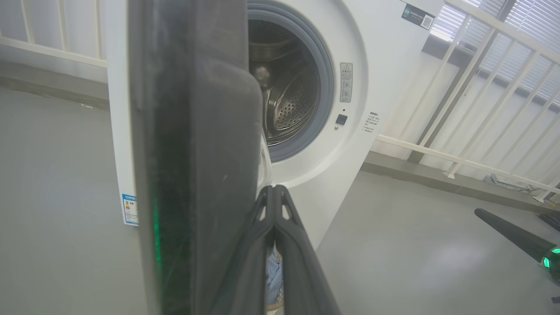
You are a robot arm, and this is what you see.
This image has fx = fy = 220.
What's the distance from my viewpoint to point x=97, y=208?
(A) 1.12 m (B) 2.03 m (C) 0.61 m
C

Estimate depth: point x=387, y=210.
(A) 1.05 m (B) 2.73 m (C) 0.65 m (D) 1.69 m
A

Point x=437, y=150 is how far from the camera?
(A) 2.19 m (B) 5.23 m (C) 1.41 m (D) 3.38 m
C

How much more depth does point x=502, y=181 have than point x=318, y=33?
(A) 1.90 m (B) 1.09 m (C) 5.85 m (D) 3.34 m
B

